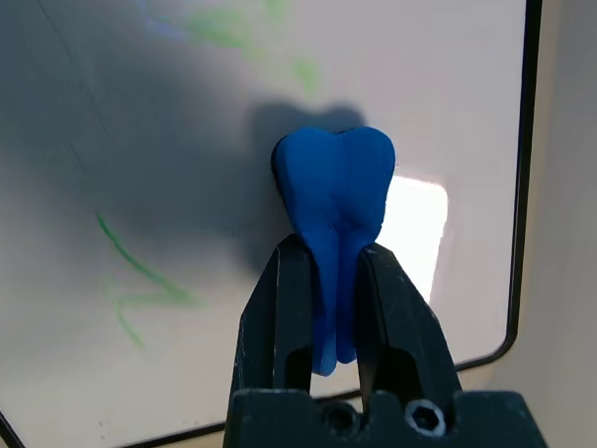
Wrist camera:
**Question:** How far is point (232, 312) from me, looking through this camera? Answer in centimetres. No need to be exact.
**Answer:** 15 cm

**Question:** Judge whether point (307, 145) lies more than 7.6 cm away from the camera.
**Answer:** Yes

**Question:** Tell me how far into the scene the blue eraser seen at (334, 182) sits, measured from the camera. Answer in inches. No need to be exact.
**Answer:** 4 in

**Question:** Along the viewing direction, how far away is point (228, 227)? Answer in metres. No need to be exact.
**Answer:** 0.14 m

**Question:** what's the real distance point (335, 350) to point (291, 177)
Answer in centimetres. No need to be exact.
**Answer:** 5 cm

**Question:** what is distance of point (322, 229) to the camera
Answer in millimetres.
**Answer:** 110 mm

